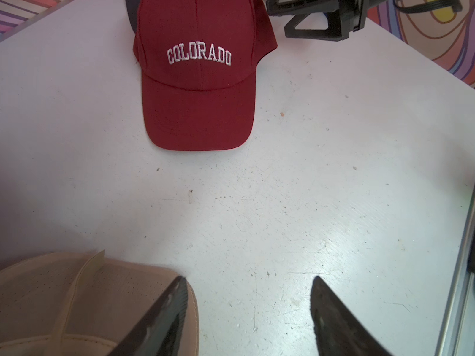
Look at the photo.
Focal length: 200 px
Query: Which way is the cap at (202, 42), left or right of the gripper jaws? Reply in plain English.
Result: For the cap at (202, 42), it's left.
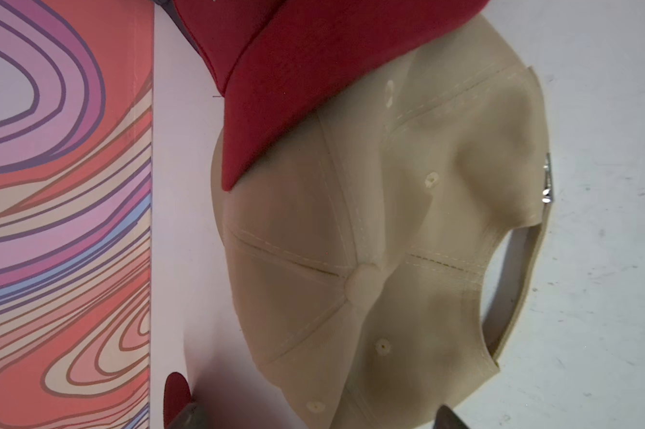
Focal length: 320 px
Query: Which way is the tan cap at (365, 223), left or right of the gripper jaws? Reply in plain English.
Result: For the tan cap at (365, 223), it's right.
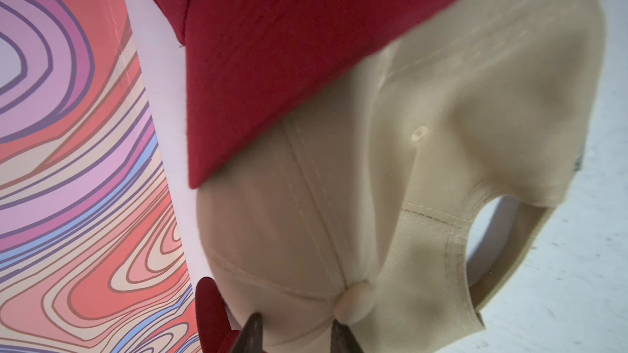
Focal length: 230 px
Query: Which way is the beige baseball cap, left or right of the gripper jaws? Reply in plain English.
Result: For the beige baseball cap, it's right.
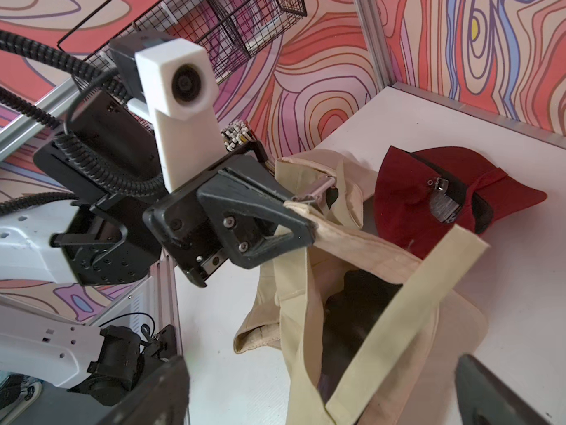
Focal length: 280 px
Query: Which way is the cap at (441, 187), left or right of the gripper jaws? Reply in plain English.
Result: For the cap, it's right.
